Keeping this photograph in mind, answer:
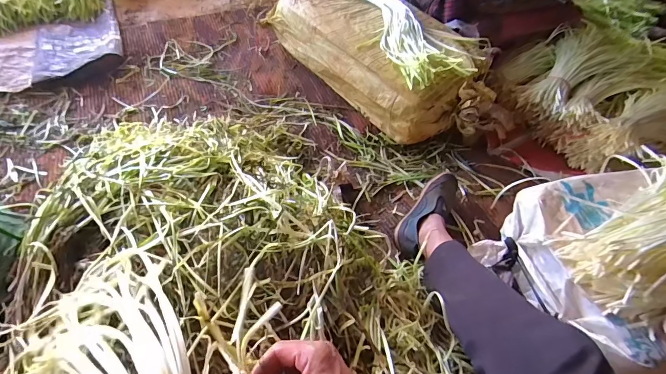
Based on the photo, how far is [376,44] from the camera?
106.7 cm

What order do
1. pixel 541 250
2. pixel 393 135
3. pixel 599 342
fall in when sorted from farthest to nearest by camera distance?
pixel 393 135 > pixel 541 250 > pixel 599 342

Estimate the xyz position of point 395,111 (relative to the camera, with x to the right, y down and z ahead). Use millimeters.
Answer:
(169, -205, 986)

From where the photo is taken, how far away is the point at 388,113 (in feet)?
3.297

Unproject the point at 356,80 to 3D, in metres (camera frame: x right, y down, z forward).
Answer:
(0.065, -0.309, 1.039)

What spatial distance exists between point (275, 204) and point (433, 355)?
1.291 feet

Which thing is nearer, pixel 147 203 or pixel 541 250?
pixel 147 203

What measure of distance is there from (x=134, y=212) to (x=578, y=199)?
2.701 ft

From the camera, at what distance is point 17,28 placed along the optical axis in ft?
4.060

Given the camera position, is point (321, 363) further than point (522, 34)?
No

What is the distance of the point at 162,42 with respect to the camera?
1.257 metres

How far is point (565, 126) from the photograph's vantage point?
3.474ft

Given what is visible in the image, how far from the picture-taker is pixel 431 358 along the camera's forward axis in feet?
2.198

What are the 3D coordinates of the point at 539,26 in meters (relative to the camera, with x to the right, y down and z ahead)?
(0.692, -0.540, 1.237)

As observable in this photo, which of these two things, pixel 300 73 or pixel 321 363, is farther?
pixel 300 73

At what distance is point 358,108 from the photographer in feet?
3.663

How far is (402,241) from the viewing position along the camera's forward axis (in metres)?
0.806

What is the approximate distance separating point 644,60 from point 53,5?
1972 millimetres

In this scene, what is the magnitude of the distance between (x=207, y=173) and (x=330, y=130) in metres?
0.471

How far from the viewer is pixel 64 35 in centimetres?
120.8

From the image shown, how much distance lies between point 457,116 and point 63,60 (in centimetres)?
122.5

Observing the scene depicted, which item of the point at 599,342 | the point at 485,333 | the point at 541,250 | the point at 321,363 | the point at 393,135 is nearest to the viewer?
the point at 321,363

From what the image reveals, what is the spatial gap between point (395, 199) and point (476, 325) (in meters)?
0.433
